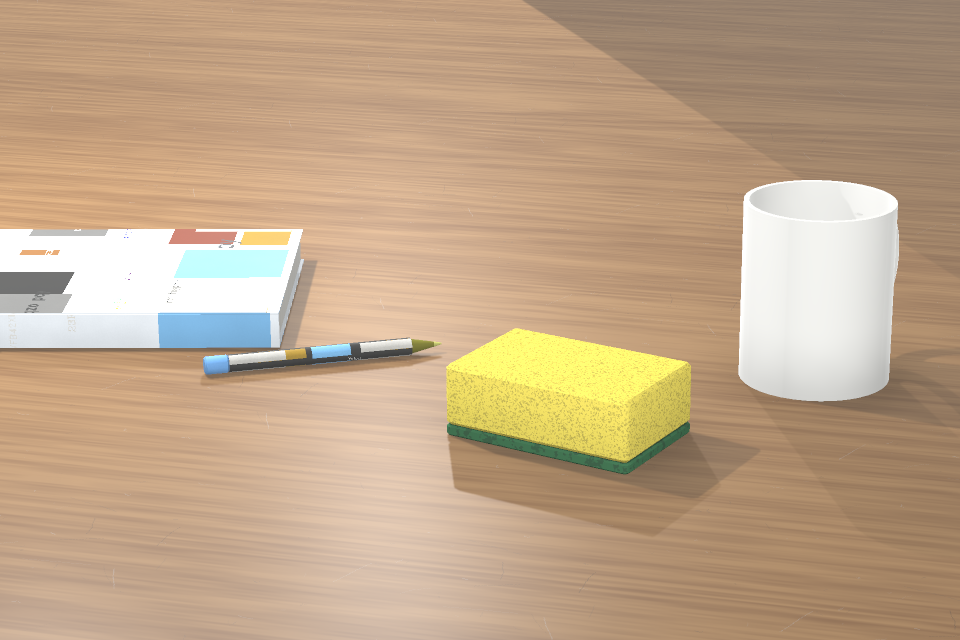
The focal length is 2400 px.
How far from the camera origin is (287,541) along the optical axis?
45.27 inches

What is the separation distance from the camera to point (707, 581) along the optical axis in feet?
3.624

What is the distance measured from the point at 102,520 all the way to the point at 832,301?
413mm

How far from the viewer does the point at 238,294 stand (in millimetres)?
1439

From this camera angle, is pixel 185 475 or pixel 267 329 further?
pixel 267 329

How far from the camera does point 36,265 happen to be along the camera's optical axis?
149.6 centimetres

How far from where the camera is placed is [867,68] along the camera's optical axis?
2.091 metres

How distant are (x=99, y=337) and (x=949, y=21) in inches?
44.55

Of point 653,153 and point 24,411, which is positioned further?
point 653,153

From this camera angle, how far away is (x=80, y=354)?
4.605 ft

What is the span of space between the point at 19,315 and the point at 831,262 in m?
0.475

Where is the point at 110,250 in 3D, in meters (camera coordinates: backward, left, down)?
(-1.525, 0.235, -0.044)

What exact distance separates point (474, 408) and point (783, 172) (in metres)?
0.577

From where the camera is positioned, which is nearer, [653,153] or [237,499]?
[237,499]

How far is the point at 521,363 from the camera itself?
4.159 ft

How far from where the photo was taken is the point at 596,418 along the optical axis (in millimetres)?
1224

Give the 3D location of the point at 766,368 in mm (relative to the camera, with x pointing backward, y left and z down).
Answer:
(-1331, -159, 27)
